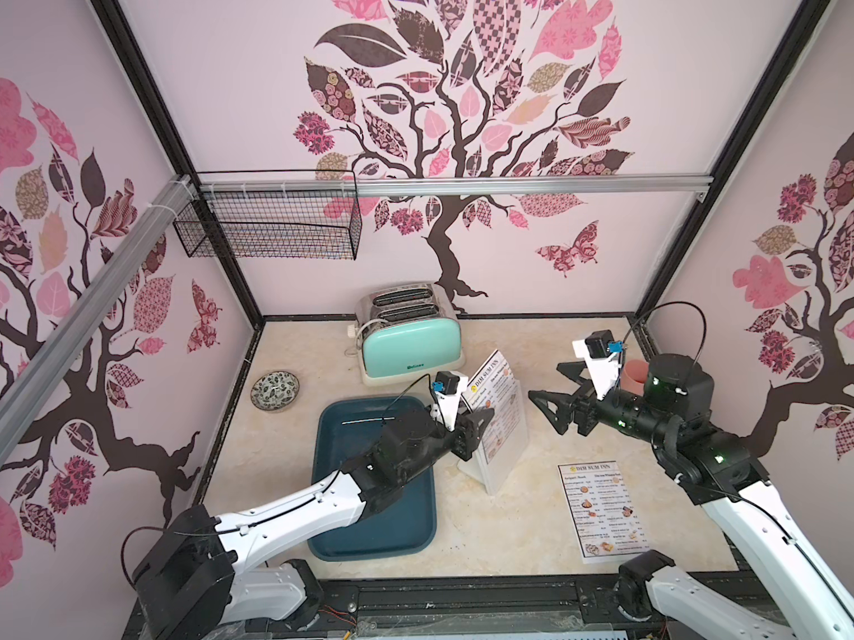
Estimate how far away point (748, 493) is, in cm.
44.7
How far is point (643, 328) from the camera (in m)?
1.271
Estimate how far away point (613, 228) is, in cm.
108.2
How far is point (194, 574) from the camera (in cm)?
40.5
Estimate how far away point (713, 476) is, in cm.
45.2
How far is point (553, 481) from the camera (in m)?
0.910
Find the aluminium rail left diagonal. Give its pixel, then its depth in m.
(142, 244), 0.740 m
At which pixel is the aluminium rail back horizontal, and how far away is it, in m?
(335, 181), 0.941 m
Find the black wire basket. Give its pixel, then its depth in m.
(258, 216), 0.971 m
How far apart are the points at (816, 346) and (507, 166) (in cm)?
69.5
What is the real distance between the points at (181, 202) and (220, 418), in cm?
53.4
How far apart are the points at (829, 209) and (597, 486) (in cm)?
65.8
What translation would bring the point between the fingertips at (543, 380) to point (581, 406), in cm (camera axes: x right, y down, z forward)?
2.7, 3.0, -9.7
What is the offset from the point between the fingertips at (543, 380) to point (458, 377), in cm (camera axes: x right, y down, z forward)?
-13.9, -0.7, -1.9
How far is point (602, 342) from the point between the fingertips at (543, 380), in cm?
14.4
